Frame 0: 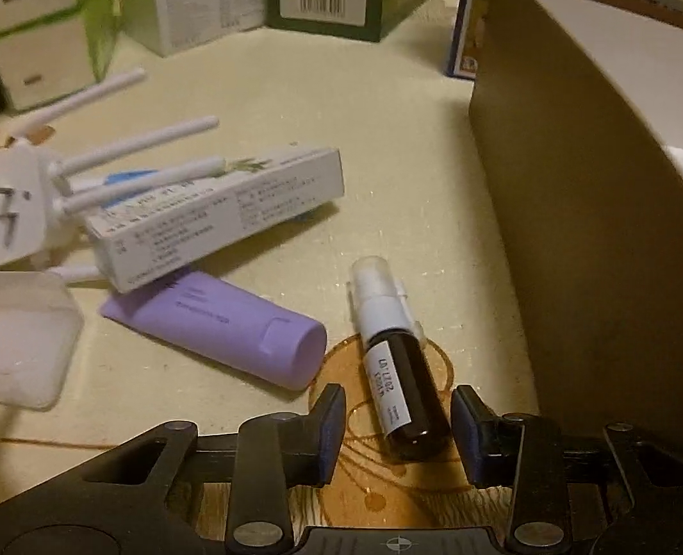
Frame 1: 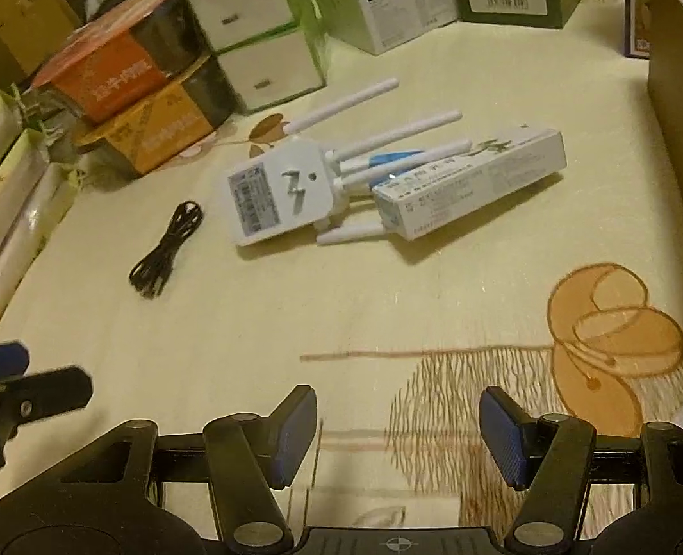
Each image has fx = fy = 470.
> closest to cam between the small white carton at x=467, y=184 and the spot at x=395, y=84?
The small white carton at x=467, y=184.
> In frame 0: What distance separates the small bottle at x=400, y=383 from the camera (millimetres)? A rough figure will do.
167 mm.
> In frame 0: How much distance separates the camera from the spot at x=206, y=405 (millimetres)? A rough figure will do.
183 mm.
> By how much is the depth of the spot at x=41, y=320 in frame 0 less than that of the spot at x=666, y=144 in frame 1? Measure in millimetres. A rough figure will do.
79 mm.
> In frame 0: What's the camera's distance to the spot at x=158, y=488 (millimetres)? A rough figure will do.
68 mm.
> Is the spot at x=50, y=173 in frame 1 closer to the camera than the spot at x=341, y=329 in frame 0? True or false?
False.
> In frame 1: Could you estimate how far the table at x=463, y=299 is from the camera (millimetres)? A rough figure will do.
271 mm.
